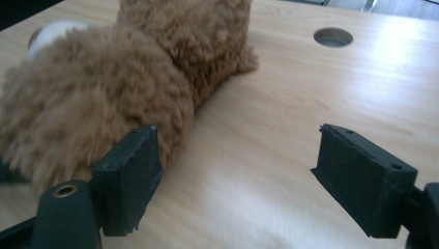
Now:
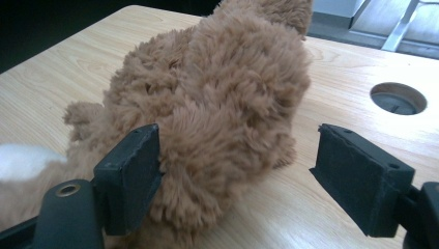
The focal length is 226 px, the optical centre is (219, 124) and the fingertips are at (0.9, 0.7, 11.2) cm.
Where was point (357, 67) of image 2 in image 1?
[305, 19]
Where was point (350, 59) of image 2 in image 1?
[300, 13]
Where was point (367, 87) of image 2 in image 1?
[311, 31]
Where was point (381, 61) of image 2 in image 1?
[324, 14]
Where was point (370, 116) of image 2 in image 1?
[312, 50]
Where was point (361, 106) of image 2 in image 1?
[306, 43]
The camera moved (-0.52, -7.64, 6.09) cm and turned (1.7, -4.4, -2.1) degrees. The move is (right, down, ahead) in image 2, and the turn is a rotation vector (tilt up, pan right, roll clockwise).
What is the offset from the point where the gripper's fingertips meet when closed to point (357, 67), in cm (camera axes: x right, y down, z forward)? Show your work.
In image 1: (305, 19)
Lens distortion: small
Corrected for the turn = (305, 19) rotated by (-1.7, 4.4, 2.1) degrees = (328, 27)
Parallax in y = 27 - 67 = -40 px
Pixels from centre = 27 - 124 = -97 px
Depth = (focal length * move down - pixels from centre * move ahead) / parallax = (226 * (-7.64) - (-97) * 6.09) / (-40) = (-1726.64 - (-590.73)) / (-40) = -1135.91 / (-40) = 28.4 cm
Right of the camera ~ 17.6 cm
Down from the camera ~ -7.2 cm
Offset = (right, down, depth) - fingertips = (17.6, -7.2, 28.4) - (0.9, 0.7, 11.2) = (16.7, -7.9, 17.2) cm
Between the fingers? no
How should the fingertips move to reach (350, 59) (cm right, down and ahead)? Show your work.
In image 1: (300, 13)
Lens distortion: small
Corrected for the turn = (300, 13) rotated by (-1.7, 4.4, 2.1) degrees = (323, 21)
Parallax in y = 21 - 59 = -38 px
Pixels from centre = 21 - 124 = -103 px
Depth = (focal length * move down - pixels from centre * move ahead) / parallax = (226 * (-7.64) - (-103) * 6.09) / (-38) = (-1726.64 - (-627.27)) / (-38) = -1099.37 / (-38) = 28.9 cm
Right of the camera ~ 17.0 cm
Down from the camera ~ -8.3 cm
Offset = (right, down, depth) - fingertips = (17.0, -8.3, 28.9) - (0.9, 0.7, 11.2) = (16.1, -9.0, 17.7) cm
Between the fingers? no
